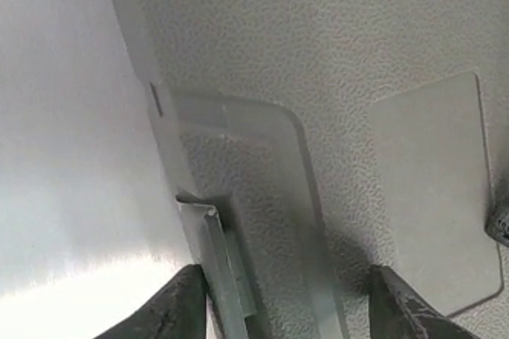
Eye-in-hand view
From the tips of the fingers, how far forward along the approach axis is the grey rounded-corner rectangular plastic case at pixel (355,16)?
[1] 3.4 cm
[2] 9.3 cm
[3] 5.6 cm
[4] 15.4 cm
[1]
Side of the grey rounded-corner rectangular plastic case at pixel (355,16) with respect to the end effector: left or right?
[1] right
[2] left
[1]
